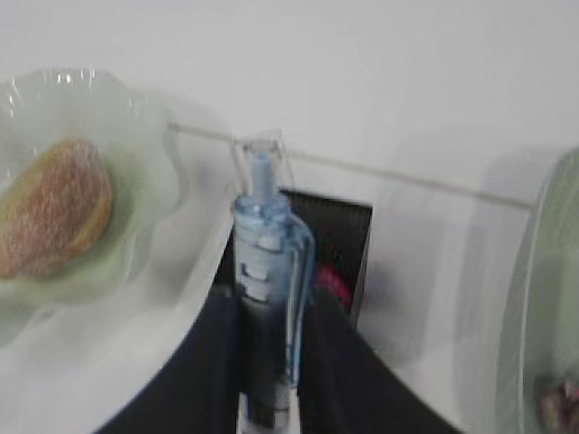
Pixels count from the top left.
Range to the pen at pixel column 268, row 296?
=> approximately 107 mm
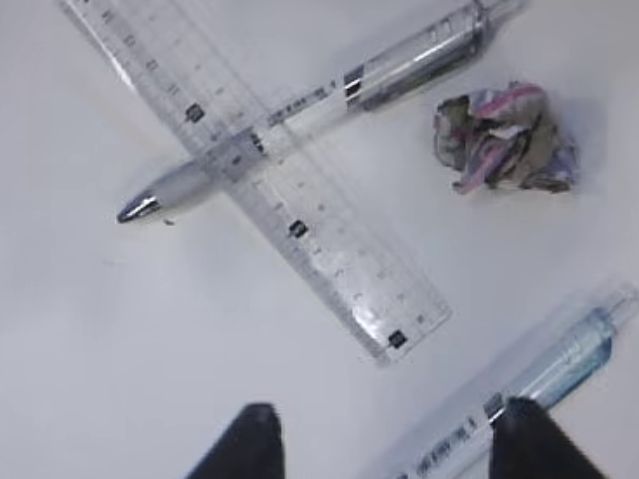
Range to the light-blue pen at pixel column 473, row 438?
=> approximately 273 mm
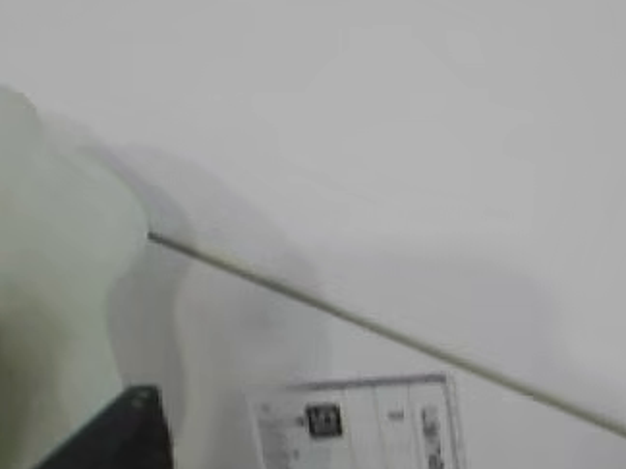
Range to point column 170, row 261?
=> approximately 328 mm
